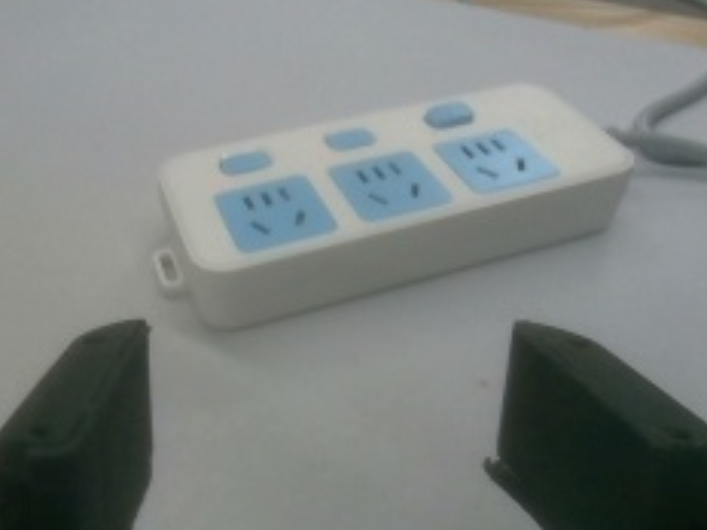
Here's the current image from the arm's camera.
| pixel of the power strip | (394, 199) |
